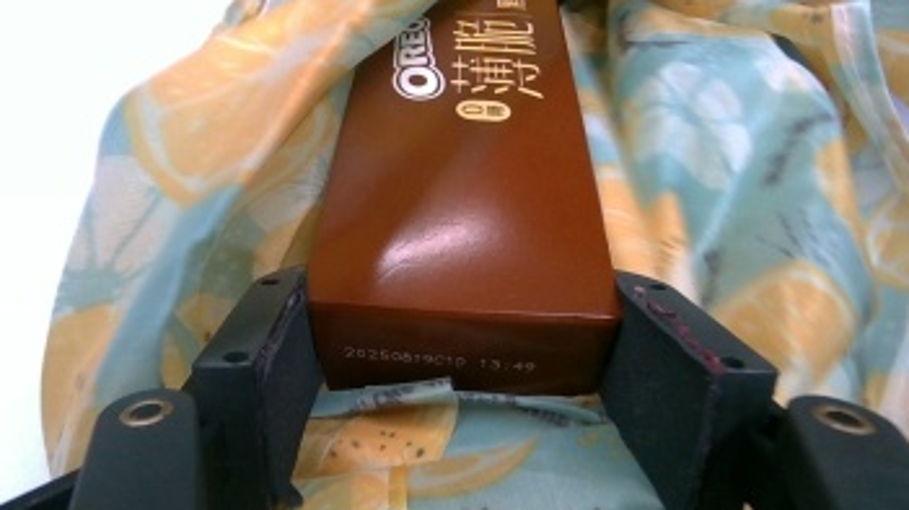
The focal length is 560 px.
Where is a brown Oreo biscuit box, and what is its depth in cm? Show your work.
Pixel: (462, 190)
Opposite edges: (330, 182), (594, 182)
Size in pixels = 594 − 330 = 264 px
Actual size ≈ 4.8 cm
Depth = focal length × actual size / size in pixels = 560 × 4.8 / 264 = 10.2 cm
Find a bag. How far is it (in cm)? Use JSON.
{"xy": [174, 135], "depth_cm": 10.1}
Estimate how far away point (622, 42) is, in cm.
17.3
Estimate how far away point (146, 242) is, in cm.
9.4
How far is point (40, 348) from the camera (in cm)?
14.8
